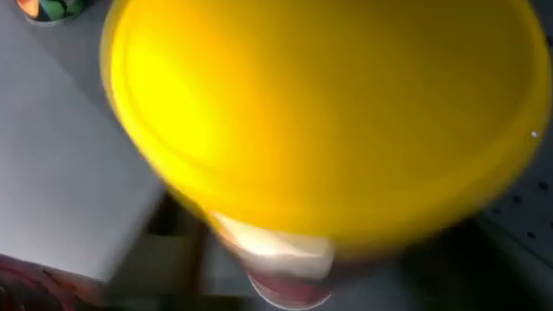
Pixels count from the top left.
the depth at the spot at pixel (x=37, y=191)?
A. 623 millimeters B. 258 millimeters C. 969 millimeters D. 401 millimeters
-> B.
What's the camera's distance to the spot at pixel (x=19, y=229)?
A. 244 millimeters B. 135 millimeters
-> A.
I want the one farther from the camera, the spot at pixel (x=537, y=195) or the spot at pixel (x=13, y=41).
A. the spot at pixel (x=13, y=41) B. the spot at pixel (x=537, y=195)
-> A.
